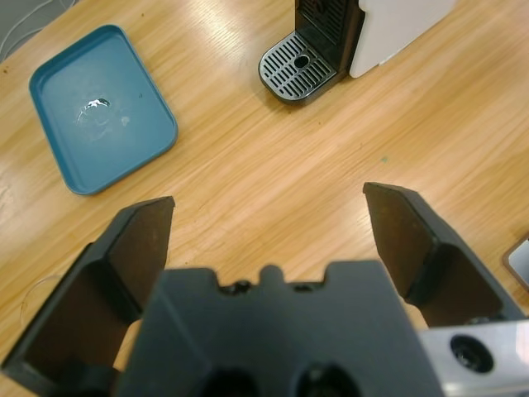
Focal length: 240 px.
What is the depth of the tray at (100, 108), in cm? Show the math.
Actual size ~ 17.1 cm
Opposite edges: (48, 140), (150, 78)
Apparent size = sqrt((150 - 48)**2 + (140 - 78)**2) = 119 px
Depth = focal length * actual size / apparent size = 240 * 17.1 / 119 = 34.5 cm
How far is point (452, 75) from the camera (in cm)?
31.2
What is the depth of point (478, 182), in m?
0.288
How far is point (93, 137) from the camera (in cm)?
34.5
